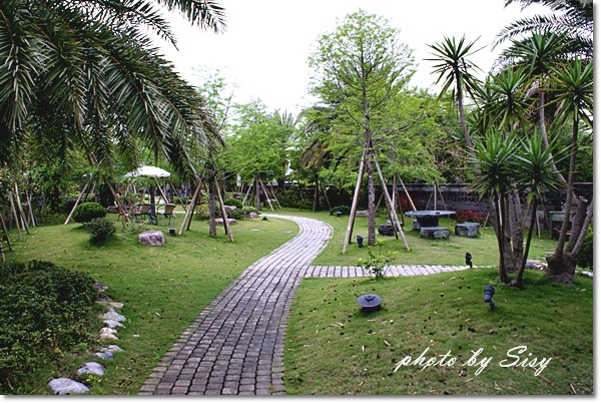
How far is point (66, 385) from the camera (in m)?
3.320
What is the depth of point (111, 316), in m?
4.930
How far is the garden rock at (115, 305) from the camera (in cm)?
530.0
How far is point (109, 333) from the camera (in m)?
4.730
